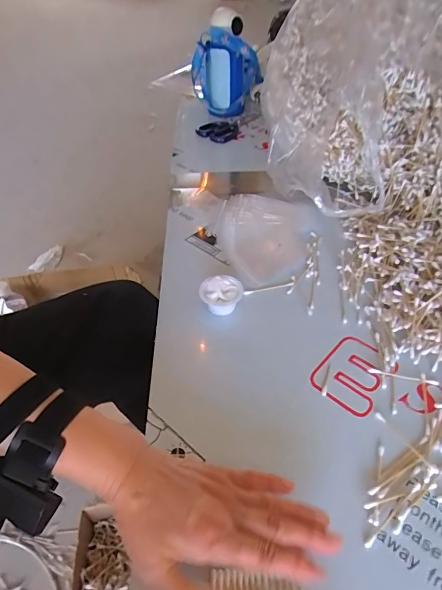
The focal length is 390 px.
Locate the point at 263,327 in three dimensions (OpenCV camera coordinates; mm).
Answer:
(54, 42, 492)

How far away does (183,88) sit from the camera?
1104 millimetres

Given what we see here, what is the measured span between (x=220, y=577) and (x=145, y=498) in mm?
93

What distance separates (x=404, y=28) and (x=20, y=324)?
2.126 ft

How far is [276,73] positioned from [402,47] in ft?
0.73

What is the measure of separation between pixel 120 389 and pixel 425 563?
0.38m

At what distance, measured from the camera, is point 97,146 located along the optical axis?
6.168ft

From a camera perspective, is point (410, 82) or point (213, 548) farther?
point (410, 82)

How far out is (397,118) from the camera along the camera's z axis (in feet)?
2.02

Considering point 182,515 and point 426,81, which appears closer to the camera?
point 182,515

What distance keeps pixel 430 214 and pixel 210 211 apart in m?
0.34

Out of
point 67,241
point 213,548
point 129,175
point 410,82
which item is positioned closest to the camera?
point 213,548

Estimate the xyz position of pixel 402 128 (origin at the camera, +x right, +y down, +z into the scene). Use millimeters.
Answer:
(290, -266, 623)

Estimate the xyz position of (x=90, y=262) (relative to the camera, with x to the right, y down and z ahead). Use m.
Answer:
(-0.422, -0.106, 1.263)

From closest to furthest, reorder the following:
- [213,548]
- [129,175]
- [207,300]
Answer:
[213,548] < [207,300] < [129,175]

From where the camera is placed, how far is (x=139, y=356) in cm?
52.0

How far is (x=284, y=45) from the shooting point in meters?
0.70

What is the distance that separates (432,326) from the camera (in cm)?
45.2

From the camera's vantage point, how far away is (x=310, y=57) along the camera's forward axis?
2.089 feet

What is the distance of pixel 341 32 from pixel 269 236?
332 mm

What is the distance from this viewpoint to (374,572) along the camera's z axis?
307 mm

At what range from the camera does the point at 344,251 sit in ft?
1.86

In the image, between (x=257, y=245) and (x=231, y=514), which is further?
(x=257, y=245)
